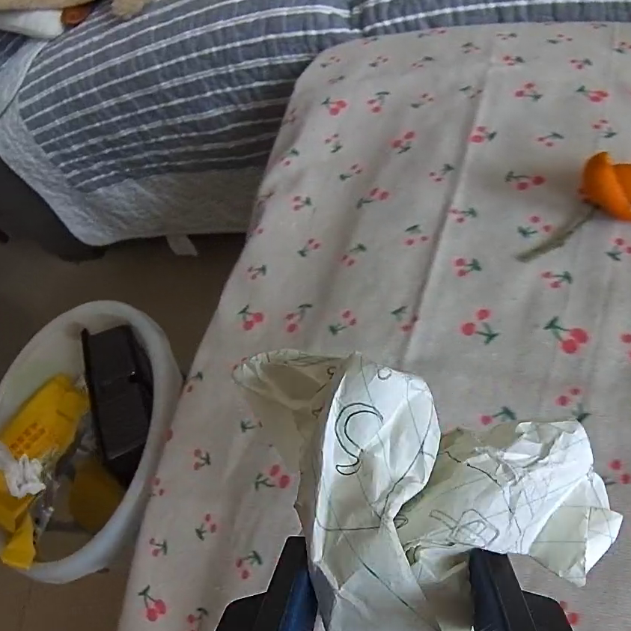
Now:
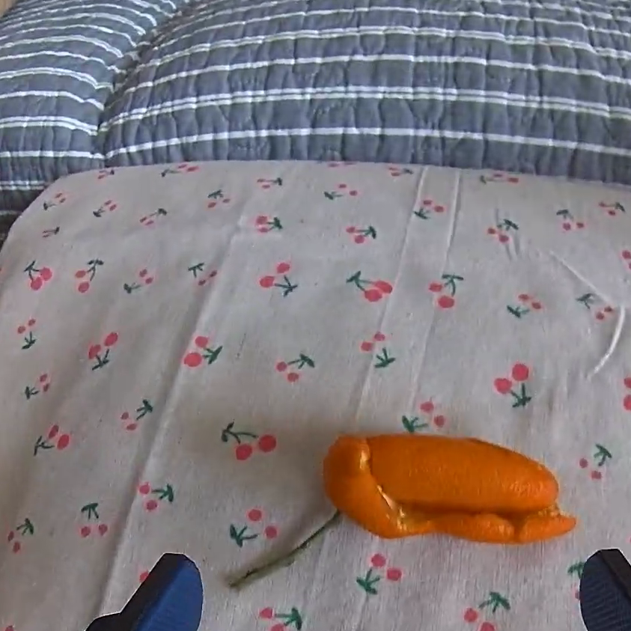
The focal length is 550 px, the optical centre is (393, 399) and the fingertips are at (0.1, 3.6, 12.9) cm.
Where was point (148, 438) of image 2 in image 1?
[453, 184]
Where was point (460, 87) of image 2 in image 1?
out of view
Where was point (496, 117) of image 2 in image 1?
out of view
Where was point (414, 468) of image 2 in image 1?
out of view
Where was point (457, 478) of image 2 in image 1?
out of view
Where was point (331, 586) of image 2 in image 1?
[589, 257]
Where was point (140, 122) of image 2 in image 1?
[389, 4]
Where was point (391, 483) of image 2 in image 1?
[626, 186]
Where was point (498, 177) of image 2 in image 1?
out of view
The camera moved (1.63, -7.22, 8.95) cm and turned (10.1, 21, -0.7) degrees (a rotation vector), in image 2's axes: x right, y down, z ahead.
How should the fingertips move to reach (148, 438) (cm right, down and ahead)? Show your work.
Same point in image 1: (453, 184)
Lens distortion: too large to triangulate
Depth by eye ≈ 17.1 cm
Right of the camera ≈ -8.2 cm
Down from the camera ≈ 1.3 cm
From the fingertips = (right, down, depth) - fingertips = (-8.2, 1.3, 17.1) - (0.1, 3.6, 12.9) = (-8.3, -2.3, 4.2) cm
If I closed now, would that point be between the fingertips? no
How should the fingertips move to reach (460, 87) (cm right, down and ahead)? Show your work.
Same point in image 1: out of view, so can't triangulate
Depth by eye ≈ 23.9 cm
Right of the camera ≈ 3.3 cm
Down from the camera ≈ -15.5 cm
From the fingertips = (right, down, depth) - fingertips = (3.3, -15.5, 23.9) - (0.1, 3.6, 12.9) = (3.2, -19.1, 11.0) cm
If I closed now, would that point be between the fingertips? no
